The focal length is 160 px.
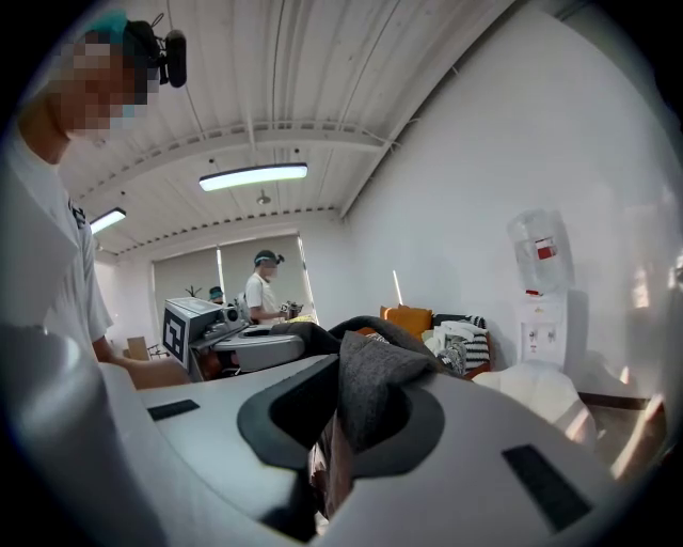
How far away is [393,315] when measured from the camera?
1963mm

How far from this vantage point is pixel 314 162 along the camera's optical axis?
5.950 feet

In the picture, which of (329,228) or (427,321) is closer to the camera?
(427,321)

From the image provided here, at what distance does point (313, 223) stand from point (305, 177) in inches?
42.47

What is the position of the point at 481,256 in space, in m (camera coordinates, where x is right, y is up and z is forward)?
(1.059, 0.128, 1.021)

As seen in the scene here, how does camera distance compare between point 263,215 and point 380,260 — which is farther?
point 263,215

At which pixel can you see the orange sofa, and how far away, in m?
[412,318], 1.633 m

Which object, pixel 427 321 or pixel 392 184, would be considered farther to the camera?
pixel 392 184

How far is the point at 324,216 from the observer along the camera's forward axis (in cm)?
315.5

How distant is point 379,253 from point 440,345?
1.577 m

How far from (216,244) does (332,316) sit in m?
2.556

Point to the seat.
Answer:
[549, 391]

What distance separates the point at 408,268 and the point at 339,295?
4.789 feet

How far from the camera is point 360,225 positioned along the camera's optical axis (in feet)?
9.198

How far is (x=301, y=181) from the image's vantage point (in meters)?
2.108

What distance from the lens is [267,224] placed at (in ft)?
9.022

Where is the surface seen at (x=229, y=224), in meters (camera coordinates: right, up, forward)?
(-2.131, 0.902, 2.545)

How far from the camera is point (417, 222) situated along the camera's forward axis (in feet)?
5.268

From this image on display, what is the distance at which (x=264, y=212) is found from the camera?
2.615 metres
